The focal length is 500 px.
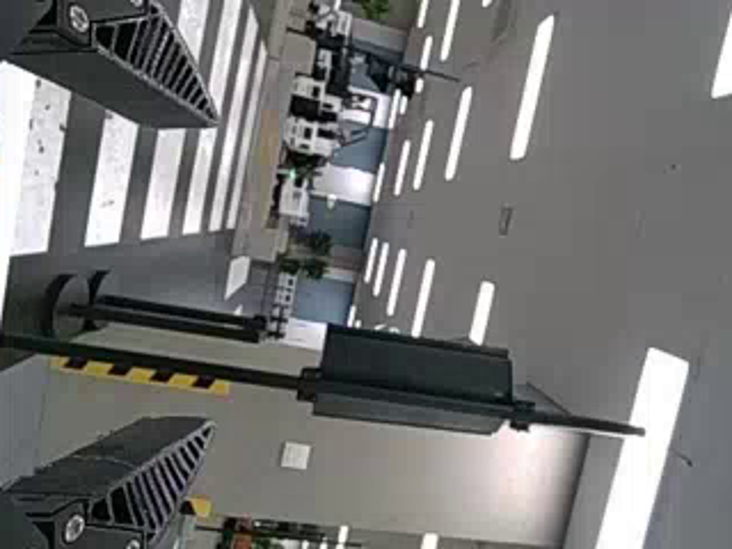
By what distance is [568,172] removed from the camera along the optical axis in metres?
3.271

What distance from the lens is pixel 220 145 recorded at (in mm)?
4588

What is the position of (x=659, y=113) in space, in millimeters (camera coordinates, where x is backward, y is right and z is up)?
(-2435, 1515, 833)

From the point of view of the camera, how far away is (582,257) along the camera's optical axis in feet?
9.653

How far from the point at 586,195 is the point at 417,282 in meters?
4.191

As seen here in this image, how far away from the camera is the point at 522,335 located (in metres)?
3.545

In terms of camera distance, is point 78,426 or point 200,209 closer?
point 78,426

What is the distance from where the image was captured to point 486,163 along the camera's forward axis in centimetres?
504.0

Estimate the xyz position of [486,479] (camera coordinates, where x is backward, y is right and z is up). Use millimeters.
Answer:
(-2503, 619, -1053)

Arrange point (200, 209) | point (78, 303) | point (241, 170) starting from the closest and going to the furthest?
point (78, 303) → point (200, 209) → point (241, 170)

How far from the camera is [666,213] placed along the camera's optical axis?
226.0cm

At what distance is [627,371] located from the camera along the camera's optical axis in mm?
2346

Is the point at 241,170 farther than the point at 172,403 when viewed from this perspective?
Yes

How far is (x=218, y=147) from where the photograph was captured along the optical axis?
4.539 m

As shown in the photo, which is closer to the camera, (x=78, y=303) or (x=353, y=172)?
(x=78, y=303)

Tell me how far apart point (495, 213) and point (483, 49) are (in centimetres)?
252.8

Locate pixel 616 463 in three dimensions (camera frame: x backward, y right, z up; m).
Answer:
(-2.303, 1.209, -0.913)

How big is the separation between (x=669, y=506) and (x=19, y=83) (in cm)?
240.7

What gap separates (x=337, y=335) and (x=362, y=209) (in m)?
9.709

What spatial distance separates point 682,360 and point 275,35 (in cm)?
561.3

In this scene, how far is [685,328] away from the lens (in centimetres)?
203.1

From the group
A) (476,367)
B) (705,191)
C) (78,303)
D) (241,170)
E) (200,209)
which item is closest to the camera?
(476,367)

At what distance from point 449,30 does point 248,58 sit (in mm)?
4382
